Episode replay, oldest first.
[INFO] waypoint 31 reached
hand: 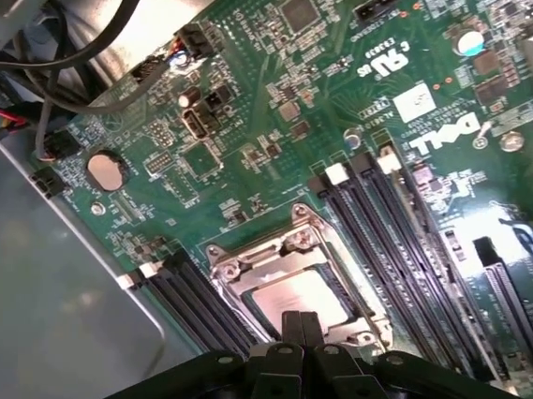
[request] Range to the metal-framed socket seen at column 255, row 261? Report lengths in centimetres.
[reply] approx. 19.6 cm
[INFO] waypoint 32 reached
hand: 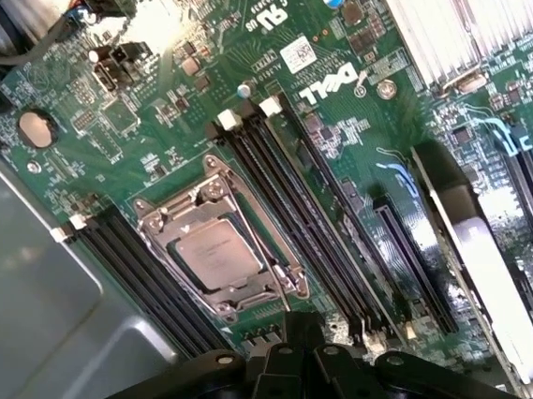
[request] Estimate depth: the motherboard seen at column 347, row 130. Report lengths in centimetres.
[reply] approx. 17.6 cm
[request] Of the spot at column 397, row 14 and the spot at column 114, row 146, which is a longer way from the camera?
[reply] the spot at column 114, row 146
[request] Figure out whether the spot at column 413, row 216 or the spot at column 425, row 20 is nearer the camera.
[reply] the spot at column 425, row 20
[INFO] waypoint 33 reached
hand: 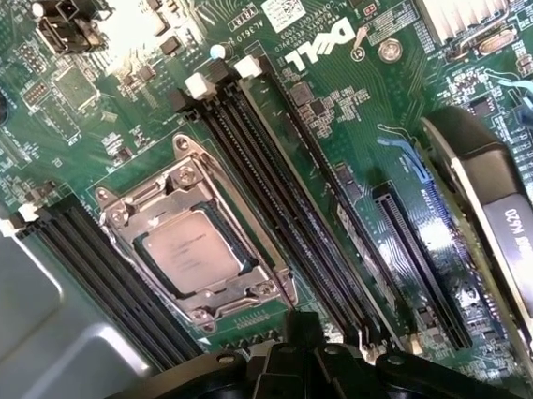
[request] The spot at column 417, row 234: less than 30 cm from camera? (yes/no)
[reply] yes
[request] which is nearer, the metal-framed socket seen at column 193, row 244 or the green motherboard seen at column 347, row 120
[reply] the green motherboard
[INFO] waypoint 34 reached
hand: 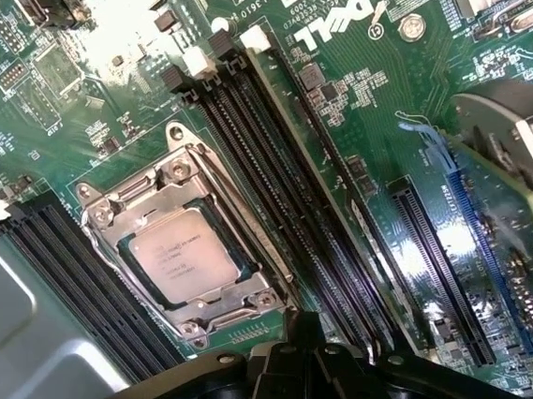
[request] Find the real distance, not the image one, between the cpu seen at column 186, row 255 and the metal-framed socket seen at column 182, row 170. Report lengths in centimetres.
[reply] approx. 3.9 cm
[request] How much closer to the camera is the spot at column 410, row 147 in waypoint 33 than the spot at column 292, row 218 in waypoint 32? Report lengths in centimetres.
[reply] 6.9 cm
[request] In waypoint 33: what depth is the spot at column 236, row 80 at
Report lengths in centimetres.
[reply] approx. 13.7 cm
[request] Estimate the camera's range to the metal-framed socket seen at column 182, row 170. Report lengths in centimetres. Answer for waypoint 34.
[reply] approx. 15.2 cm
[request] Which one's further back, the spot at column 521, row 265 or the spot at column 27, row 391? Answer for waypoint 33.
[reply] the spot at column 27, row 391
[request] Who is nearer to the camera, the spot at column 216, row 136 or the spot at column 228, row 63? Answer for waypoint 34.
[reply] the spot at column 228, row 63
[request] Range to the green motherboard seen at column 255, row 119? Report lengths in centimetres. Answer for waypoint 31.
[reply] approx. 16.8 cm
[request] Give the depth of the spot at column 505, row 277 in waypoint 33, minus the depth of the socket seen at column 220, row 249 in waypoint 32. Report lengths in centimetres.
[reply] -12.8 cm
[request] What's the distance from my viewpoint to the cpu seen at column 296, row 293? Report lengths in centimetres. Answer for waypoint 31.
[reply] approx. 19.6 cm
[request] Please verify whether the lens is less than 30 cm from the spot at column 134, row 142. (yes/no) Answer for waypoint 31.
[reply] yes
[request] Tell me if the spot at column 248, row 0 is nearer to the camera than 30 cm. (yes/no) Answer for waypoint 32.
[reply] yes
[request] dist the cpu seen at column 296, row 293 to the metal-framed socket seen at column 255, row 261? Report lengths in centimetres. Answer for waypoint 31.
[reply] approx. 2.8 cm
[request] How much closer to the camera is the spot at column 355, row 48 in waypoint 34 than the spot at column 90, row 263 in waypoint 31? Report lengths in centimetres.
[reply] 8.7 cm
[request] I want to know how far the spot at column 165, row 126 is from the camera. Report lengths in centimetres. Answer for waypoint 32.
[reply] approx. 19.6 cm
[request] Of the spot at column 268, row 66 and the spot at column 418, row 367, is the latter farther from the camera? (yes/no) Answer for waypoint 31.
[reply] no
